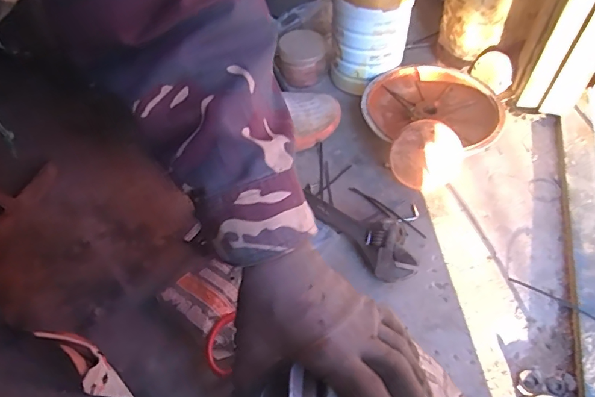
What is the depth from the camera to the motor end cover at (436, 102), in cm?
70.6
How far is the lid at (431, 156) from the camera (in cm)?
63.2
